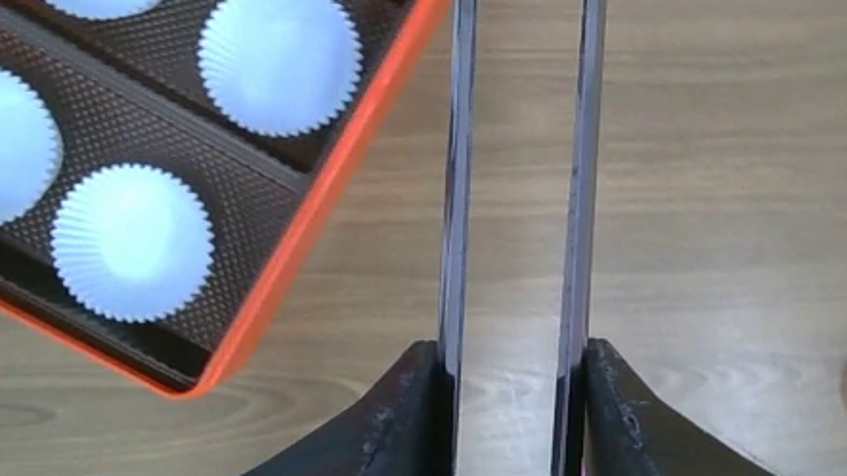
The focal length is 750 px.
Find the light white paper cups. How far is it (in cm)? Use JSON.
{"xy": [280, 58], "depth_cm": 33.5}
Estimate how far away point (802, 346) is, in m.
0.393
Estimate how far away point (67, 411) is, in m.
0.371
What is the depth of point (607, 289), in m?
0.385
